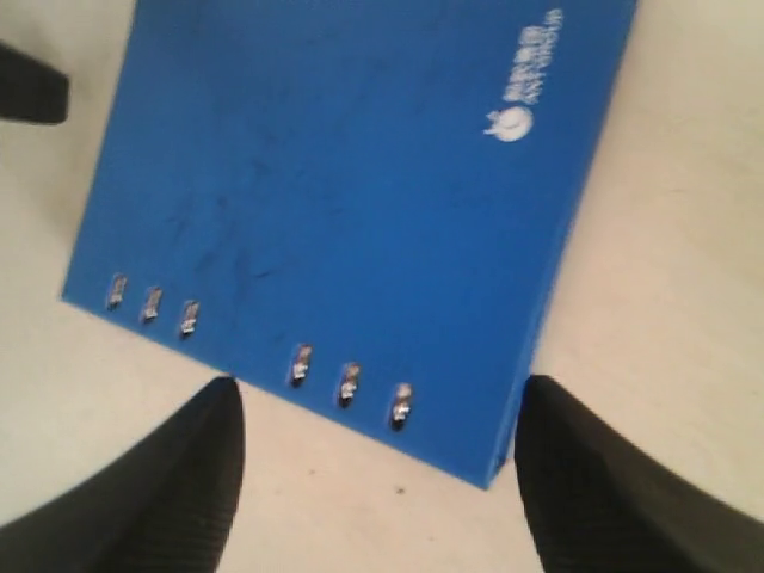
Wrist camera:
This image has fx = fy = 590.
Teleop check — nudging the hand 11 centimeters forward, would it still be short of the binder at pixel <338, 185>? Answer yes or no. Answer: no
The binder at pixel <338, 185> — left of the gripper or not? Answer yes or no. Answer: yes
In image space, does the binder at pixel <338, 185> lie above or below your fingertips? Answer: above
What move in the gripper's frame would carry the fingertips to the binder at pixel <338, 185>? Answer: 1.2 centimeters left; 2.9 centimeters up; 8.3 centimeters forward
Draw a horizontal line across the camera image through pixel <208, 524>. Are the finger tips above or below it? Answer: above
